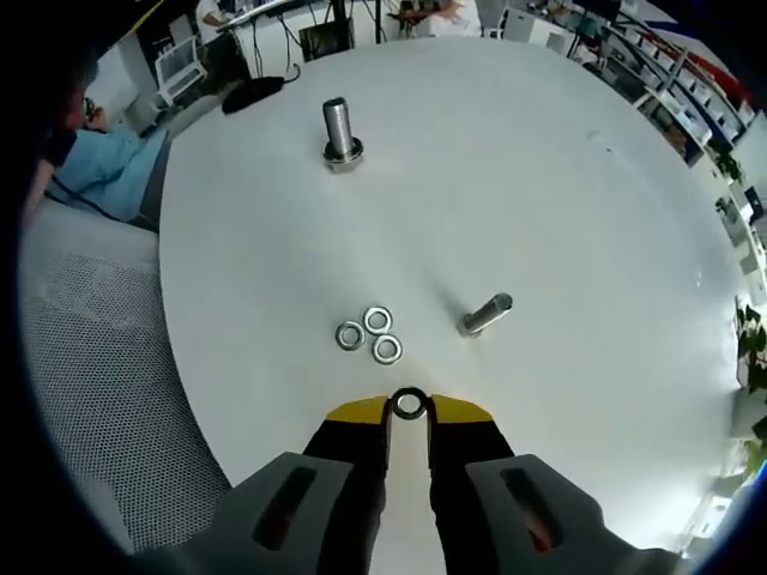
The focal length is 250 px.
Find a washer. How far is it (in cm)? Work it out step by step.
Pixel: (385, 359)
Edge pixels: (372, 349), (402, 349)
Apparent size = 402 - 372 = 30 px
True size: about 2.0 cm
Depth = focal length * true size / apparent size = 250 * 2.0 / 30 = 16.7 cm
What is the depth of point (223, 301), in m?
0.173
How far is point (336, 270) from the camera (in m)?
0.183
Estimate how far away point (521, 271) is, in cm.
18.4
